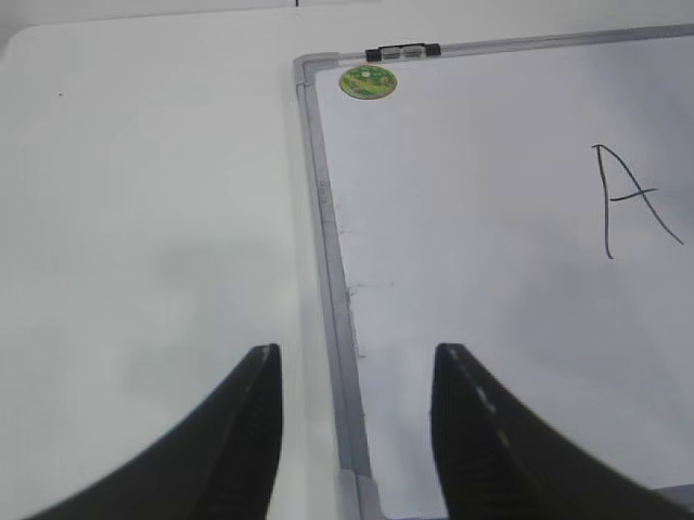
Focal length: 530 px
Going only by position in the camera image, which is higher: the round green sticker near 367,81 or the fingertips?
In the camera image, the round green sticker near 367,81 appears higher than the fingertips.
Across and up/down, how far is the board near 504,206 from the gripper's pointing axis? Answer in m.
Shift 0.116 m right and 0.045 m down.
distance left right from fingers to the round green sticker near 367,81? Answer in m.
About 0.013 m right, I think.
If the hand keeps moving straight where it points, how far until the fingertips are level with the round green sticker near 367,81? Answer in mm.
About 428 mm, forward only.
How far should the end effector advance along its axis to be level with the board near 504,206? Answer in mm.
Around 292 mm forward.
